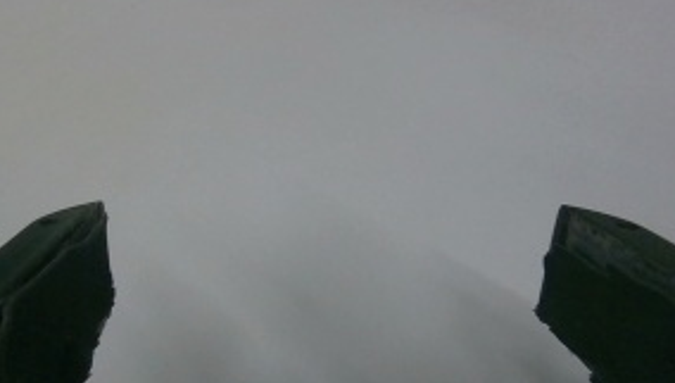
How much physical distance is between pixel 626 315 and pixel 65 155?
183mm

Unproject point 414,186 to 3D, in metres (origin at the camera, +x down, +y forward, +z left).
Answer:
(-0.002, 0.182, -0.026)

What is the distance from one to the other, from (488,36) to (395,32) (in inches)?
1.65

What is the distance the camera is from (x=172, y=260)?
156mm

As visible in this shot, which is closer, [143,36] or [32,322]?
[32,322]

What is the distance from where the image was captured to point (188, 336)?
0.456 ft

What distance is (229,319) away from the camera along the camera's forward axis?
14.3 cm

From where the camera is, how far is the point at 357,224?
16.9cm

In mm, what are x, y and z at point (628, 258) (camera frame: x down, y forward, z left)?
(9, 78, -41)

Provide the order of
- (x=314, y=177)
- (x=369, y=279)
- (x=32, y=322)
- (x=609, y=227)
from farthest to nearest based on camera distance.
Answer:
(x=314, y=177)
(x=369, y=279)
(x=609, y=227)
(x=32, y=322)

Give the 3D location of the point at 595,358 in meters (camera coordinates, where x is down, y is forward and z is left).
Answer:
(0.026, 0.085, -0.040)

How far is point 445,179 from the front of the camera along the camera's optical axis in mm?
185

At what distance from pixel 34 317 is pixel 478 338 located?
0.374 ft

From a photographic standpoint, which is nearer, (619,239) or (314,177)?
(619,239)

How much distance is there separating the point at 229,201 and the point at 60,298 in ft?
0.35

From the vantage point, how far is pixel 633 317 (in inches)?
3.05

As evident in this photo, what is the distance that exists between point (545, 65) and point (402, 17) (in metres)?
0.07

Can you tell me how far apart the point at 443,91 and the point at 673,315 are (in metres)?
0.16

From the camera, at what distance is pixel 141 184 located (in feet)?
0.58

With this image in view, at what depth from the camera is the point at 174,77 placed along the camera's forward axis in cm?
22.2

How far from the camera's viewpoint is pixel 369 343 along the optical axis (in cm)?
14.1

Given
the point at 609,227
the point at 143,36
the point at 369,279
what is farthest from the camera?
the point at 143,36

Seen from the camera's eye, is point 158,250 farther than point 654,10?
No
